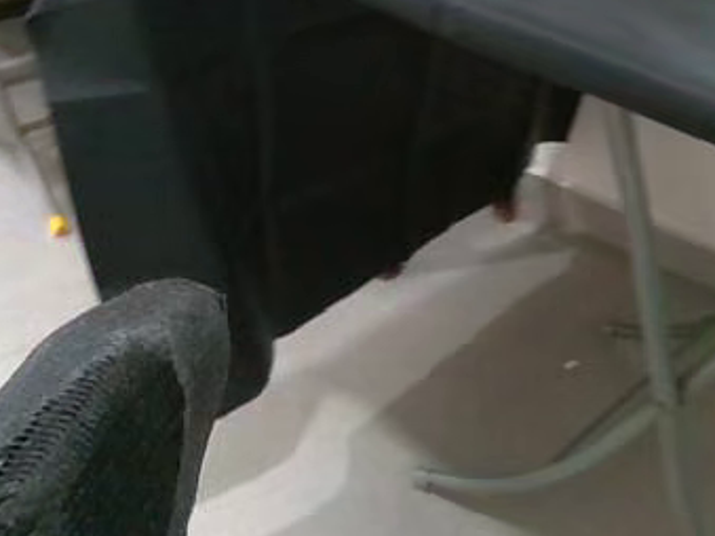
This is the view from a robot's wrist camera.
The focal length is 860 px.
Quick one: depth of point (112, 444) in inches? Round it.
3 in.
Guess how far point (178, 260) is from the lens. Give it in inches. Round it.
33 in.
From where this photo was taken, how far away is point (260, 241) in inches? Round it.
35 in.
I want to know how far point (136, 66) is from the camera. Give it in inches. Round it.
28 in.
